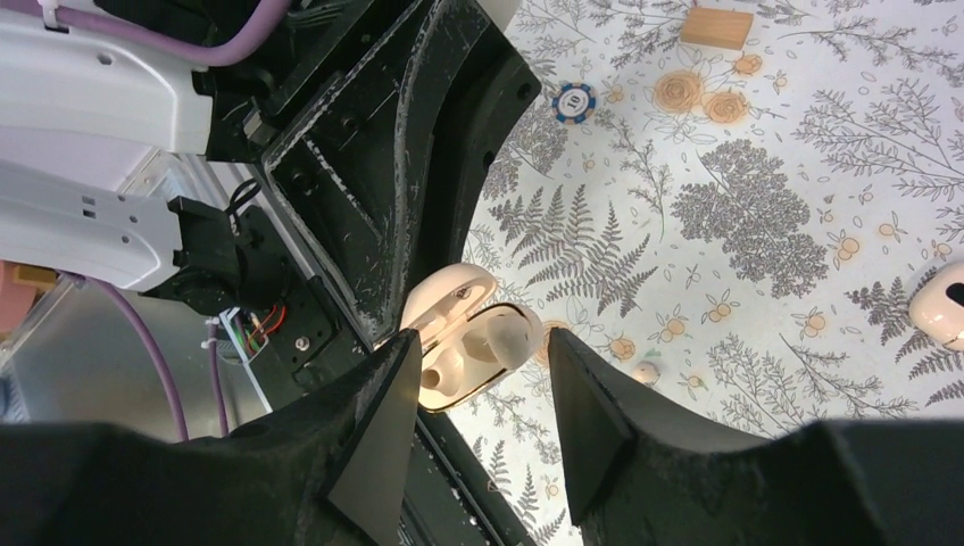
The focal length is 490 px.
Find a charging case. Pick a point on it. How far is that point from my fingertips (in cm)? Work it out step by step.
Where the fingertips would meet: at (483, 339), depth ≈ 14.9 cm
Charging case: at (466, 363), depth ≈ 17.6 cm
Forward = object depth - fingertip depth = 17.6 - 14.9 = 2.7 cm
Right of the fingertips ≈ -0.6 cm
Down from the fingertips ≈ 1.2 cm
Distance = √(forward² + right² + down²) = √(2.7² + (-0.6)² + 1.2²) = 3.0 cm
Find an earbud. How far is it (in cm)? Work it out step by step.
Pixel: (507, 329)
Opposite edges: (507, 315), (513, 370)
Size in pixels = √((513 - 507)² + (370 - 315)²) = 55 px
Real size ≈ 1.9 cm
Depth = focal length · real size / size in pixels = 490 · 1.9 / 55 = 16.9 cm
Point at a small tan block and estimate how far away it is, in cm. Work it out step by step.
Pixel: (714, 27)
Opposite edges: (684, 23), (748, 32)
Size in pixels = √((748 - 684)² + (32 - 23)²) = 65 px
Real size ≈ 5.1 cm
Depth = focal length · real size / size in pixels = 490 · 5.1 / 65 = 38.4 cm
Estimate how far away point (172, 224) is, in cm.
39.3
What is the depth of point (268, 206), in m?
0.560
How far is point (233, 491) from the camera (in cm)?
4.6
